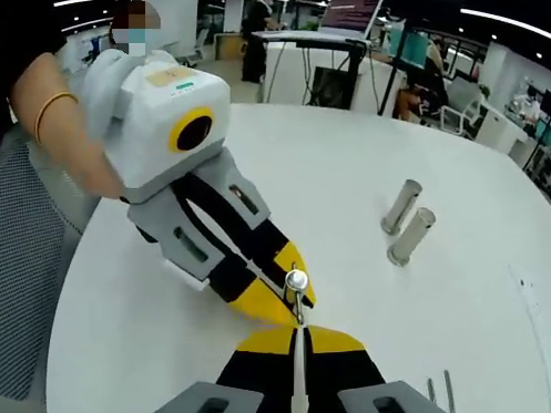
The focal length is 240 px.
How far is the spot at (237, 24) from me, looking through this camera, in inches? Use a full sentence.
The spot at (237, 24) is at a depth of 141.9 inches.
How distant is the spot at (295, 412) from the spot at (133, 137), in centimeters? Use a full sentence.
The actual distance between the spot at (133, 137) and the spot at (295, 412) is close to 18.9 centimeters.
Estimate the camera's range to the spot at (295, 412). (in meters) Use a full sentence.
The spot at (295, 412) lies at roughly 0.113 meters from the camera.
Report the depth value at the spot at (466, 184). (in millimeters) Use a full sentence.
Measured from the camera, the spot at (466, 184) is 339 millimeters away.
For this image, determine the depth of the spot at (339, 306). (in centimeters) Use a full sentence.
The spot at (339, 306) lies at roughly 17.7 centimeters from the camera.
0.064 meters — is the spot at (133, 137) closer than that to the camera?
no
